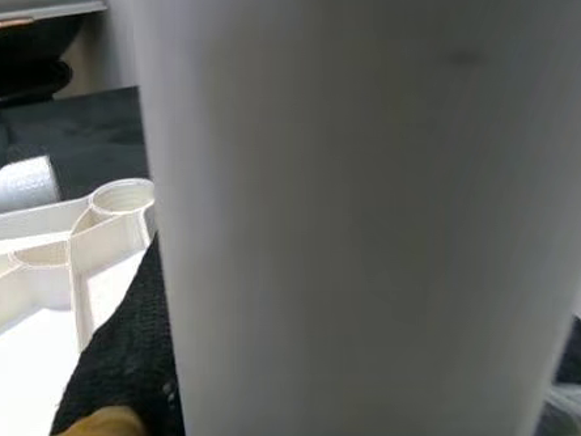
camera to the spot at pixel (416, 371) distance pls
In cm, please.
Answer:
6.3 centimetres.
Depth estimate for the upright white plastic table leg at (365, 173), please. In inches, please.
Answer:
2.0 inches.
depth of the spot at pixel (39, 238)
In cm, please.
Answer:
36.3 centimetres.
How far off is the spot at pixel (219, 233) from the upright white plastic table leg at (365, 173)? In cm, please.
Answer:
1.7 centimetres.
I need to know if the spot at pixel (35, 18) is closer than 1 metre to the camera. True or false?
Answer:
True.
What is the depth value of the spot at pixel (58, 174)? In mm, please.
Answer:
455 millimetres.
